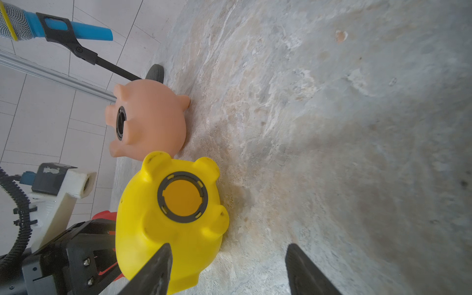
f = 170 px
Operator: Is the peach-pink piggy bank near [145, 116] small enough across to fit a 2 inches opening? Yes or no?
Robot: No.
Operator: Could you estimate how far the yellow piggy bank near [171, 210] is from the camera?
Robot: Roughly 5.8 inches.
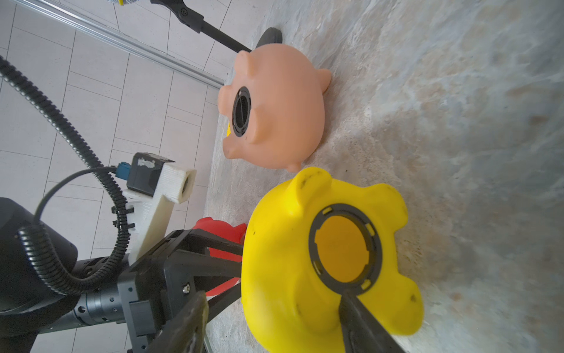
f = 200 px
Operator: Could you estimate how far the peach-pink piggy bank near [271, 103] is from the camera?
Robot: Roughly 6.8 inches.
